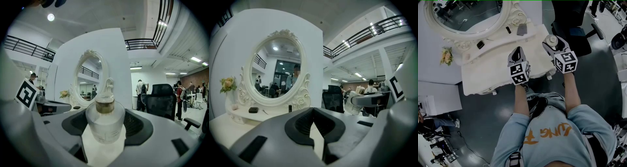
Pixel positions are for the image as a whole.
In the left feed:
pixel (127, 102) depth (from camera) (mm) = 377
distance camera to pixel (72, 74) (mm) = 651
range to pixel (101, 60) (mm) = 475
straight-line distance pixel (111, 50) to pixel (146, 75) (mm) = 3008
